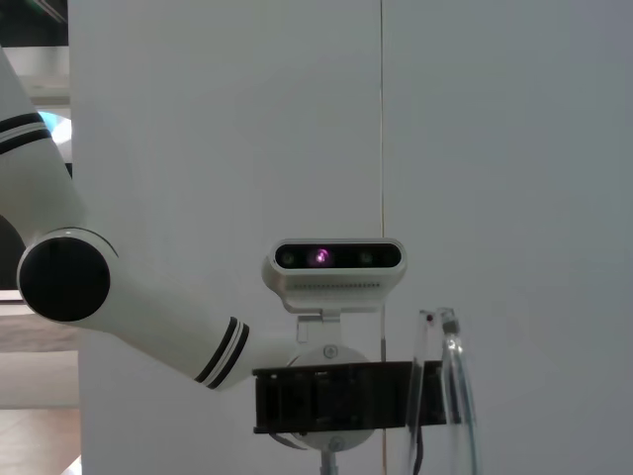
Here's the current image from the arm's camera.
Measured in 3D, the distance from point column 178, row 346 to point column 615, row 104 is 62.2 centimetres.
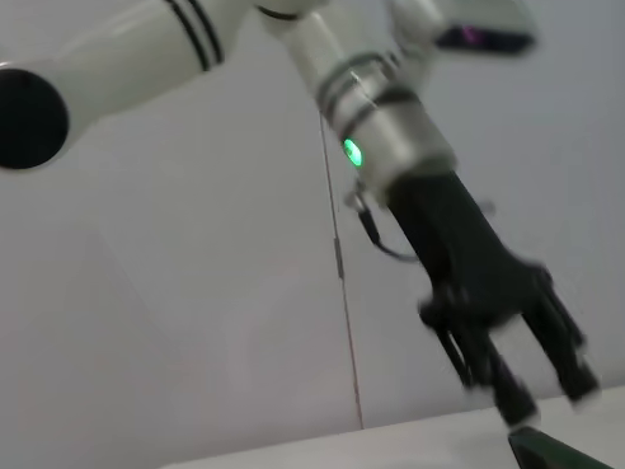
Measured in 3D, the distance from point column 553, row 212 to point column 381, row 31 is 28.4 centimetres.
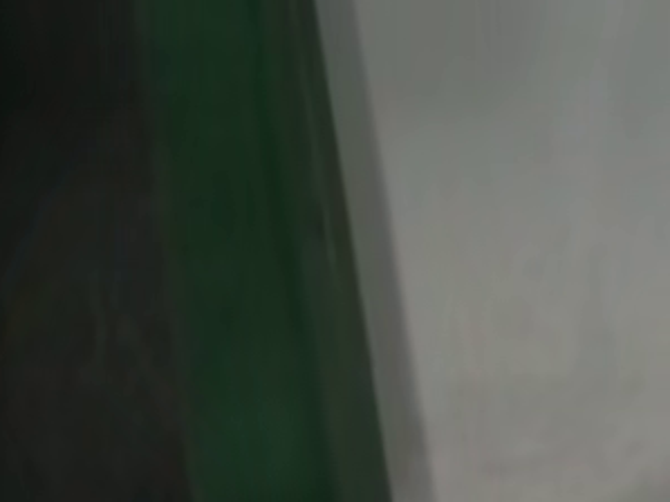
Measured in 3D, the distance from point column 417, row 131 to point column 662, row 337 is 6.4 centimetres.
